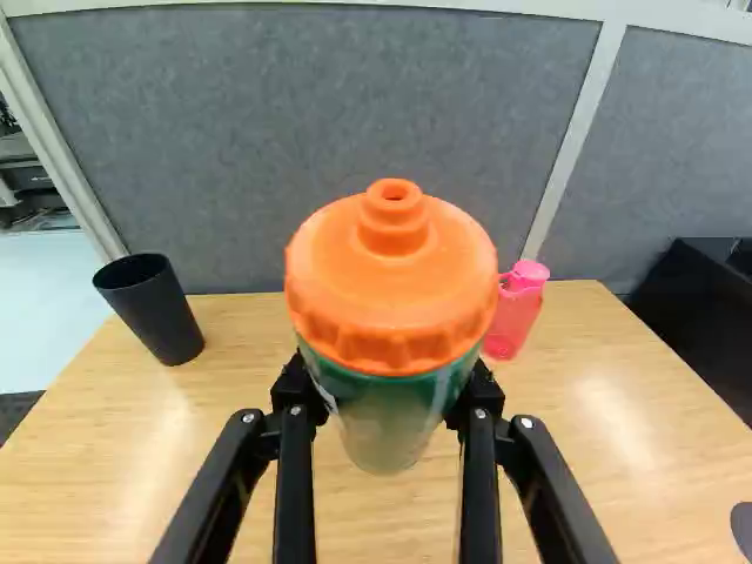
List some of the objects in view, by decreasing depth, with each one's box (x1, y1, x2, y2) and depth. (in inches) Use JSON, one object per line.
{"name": "pink plastic bottle", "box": [483, 260, 550, 360], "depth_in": 15.1}
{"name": "black cup", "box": [93, 254, 204, 365], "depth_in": 13.8}

